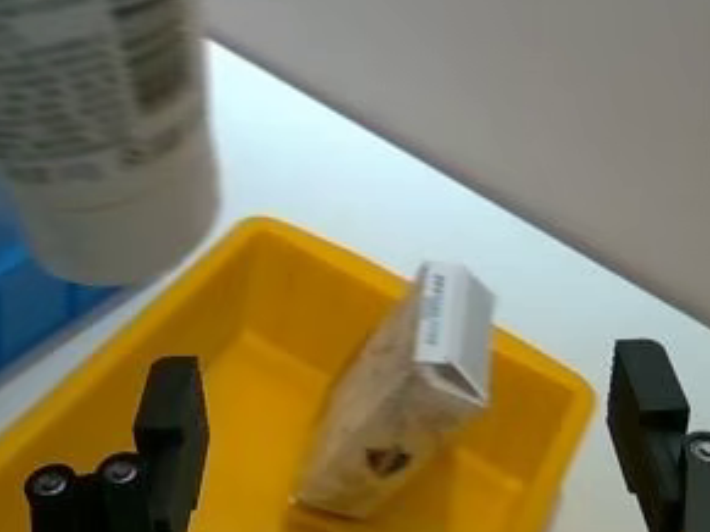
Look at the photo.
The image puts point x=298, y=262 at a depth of 0.446 meters.
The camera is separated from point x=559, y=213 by 0.609 meters.
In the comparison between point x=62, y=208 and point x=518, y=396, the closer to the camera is point x=62, y=208.
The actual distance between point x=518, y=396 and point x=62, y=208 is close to 0.285 meters.
